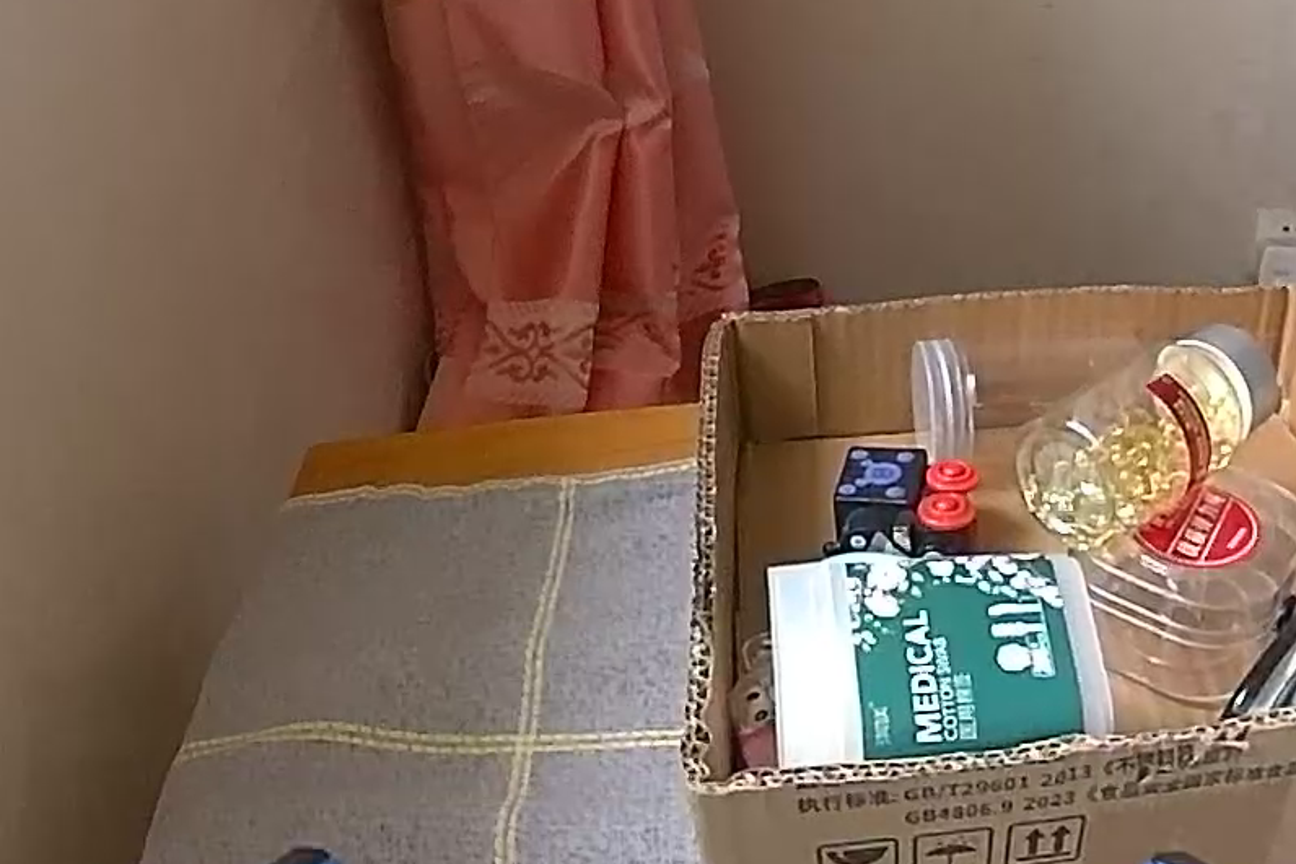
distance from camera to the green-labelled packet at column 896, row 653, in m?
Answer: 0.298 m
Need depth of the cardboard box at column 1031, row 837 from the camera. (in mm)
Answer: 298 mm
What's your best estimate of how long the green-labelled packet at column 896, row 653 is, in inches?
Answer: 3.2 in
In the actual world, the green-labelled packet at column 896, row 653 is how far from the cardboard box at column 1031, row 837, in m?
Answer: 0.059 m
